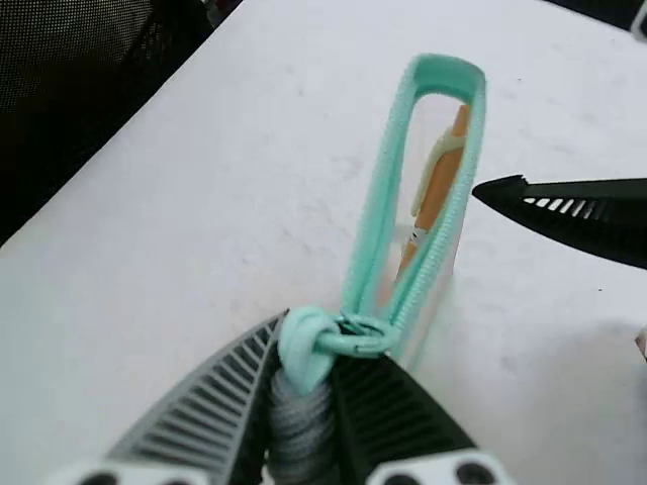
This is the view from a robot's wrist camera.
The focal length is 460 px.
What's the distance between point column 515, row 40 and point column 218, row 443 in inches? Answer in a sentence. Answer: The direct distance between point column 515, row 40 and point column 218, row 443 works out to 17.1 in.
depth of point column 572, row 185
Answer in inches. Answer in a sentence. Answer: Seen from the camera, point column 572, row 185 lies at a depth of 5.9 in.
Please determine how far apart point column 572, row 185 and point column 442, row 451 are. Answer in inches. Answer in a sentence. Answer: Taking depth into account, point column 572, row 185 and point column 442, row 451 are 4.2 in apart.
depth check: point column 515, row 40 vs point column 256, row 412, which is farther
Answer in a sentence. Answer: Ranking point column 515, row 40 and point column 256, row 412 by depth, the farther comes out as point column 515, row 40.
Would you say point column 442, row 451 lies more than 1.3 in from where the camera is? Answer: yep
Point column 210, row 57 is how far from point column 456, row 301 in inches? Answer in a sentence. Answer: The actual distance between point column 456, row 301 and point column 210, row 57 is close to 15.0 in.
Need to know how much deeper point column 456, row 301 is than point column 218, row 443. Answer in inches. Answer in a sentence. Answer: The depth of point column 456, row 301 exceeds that of point column 218, row 443 by 9.9 in.
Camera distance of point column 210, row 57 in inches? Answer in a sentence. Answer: Point column 210, row 57 has a depth from the camera of 20.2 in.
